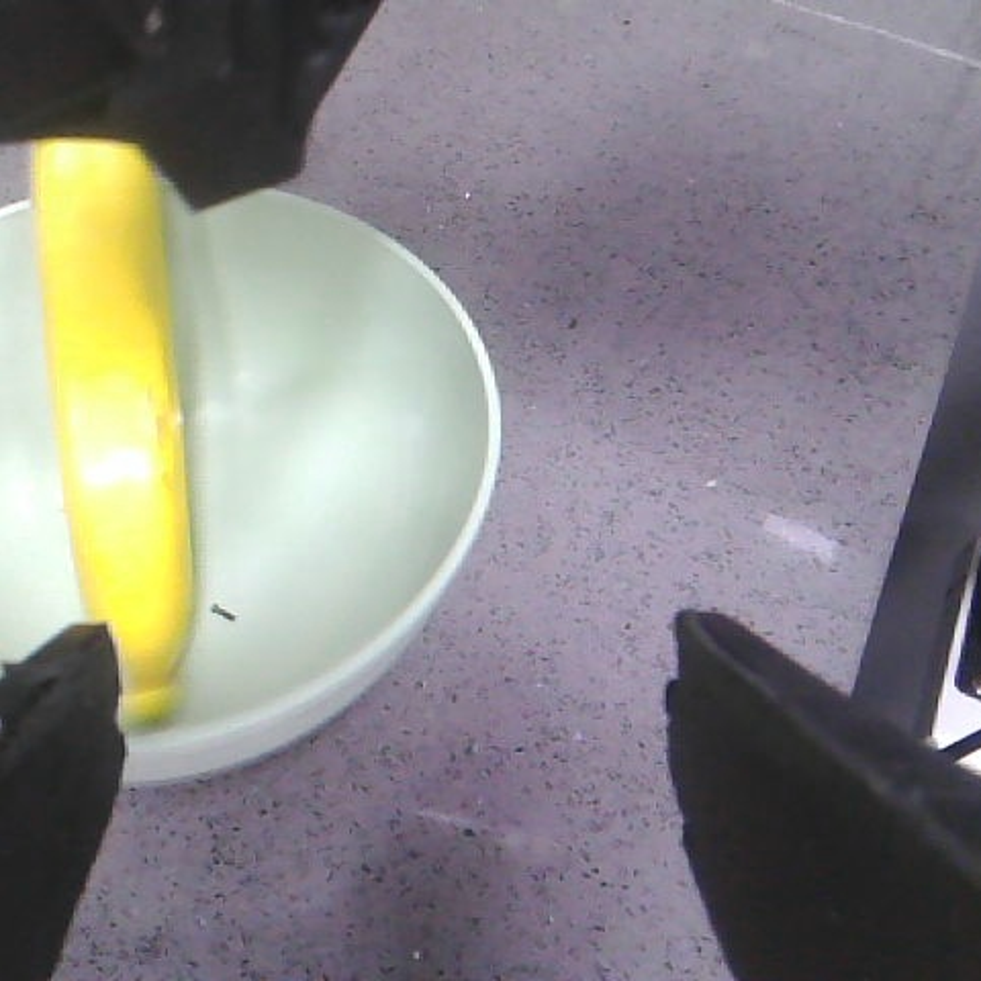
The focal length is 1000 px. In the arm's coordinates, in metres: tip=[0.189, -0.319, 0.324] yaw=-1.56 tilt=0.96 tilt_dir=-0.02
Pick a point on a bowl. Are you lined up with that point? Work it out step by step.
Bowl: pixel (352, 391)
Going straight down, the gripper lands: below the image
Gap right in the image ≈ -0.001 m
Gap up in the image ≈ 0.175 m
Image right, in the arm's axes = (cos(yaw), sin(yaw)) = (cos(-1.56), sin(-1.56)) = (0.011, -1.000)
Image up, in the arm's axes = (-sin(yaw), cos(yaw)) = (1.000, 0.011)
Move = gap right × image right + gap up × image up = -0.001 × (0.011, -1.000) + 0.175 × (1.000, 0.011) = (0.175, 0.003) m
New position = tip + move = (0.189, -0.319) + (0.175, 0.003) = (0.364, -0.316) m
Length of the move = √(0.175² + 0.003²) = 0.175 m
Lined up (within 0.02 m)? 0.175 ≥ 0.02, so no
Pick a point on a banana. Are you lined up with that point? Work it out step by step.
Banana: pixel (121, 438)
Going straight down, the gripper lands: below the image
Gap right in the image ≈ -0.072 m
Gap up in the image ≈ 0.137 m
Image right, in the arm's axes = (cos(yaw), sin(yaw)) = (cos(-1.56), sin(-1.56)) = (0.011, -1.000)
Image up, in the arm's axes = (-sin(yaw), cos(yaw)) = (1.000, 0.011)
Move = gap right × image right + gap up × image up = -0.072 × (0.011, -1.000) + 0.137 × (1.000, 0.011) = (0.136, 0.074) m
New position = tip + move = (0.189, -0.319) + (0.136, 0.074) = (0.325, -0.245) m
Length of the move = √(0.136² + 0.074²) = 0.155 m
Lined up (within 0.02 m)? 0.155 ≥ 0.02, so no
